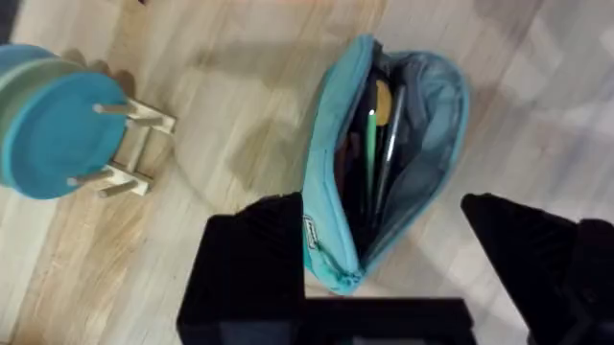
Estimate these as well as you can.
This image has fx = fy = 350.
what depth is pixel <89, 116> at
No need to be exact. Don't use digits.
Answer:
Twenty-nine centimetres.
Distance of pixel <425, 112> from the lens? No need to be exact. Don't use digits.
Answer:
Thirty centimetres.
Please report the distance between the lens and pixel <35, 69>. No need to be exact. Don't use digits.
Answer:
Twenty-five centimetres.
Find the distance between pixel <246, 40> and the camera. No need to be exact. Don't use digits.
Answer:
Thirty-four centimetres.
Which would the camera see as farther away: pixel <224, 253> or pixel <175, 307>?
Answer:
Pixel <175, 307>.
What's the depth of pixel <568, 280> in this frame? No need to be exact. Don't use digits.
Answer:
Thirteen centimetres.
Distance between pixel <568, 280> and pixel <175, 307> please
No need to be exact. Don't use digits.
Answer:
Thirty-seven centimetres.
